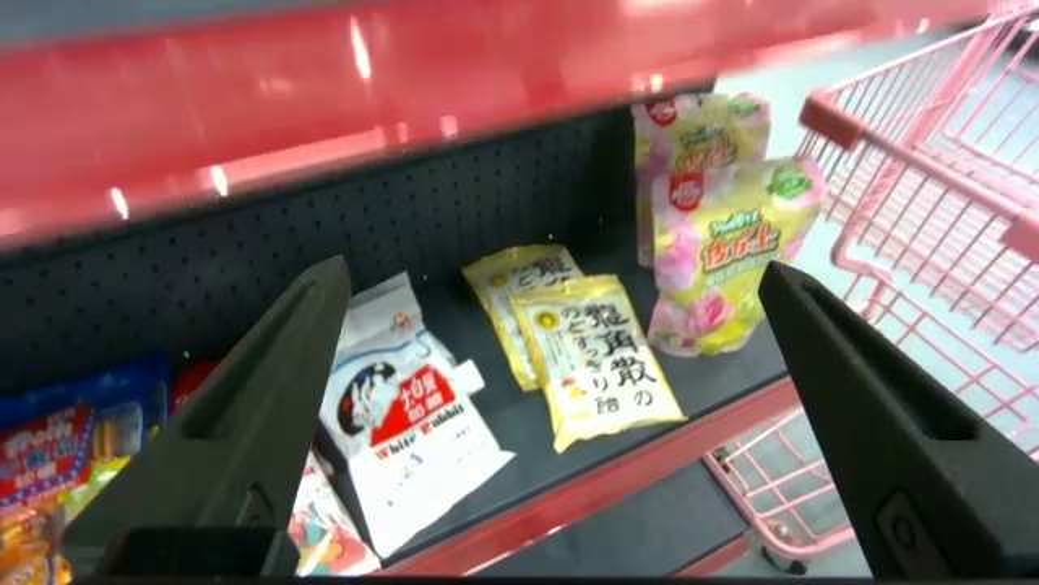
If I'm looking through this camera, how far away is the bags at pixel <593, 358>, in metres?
0.540 m
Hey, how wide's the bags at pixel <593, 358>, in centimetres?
12.3 cm
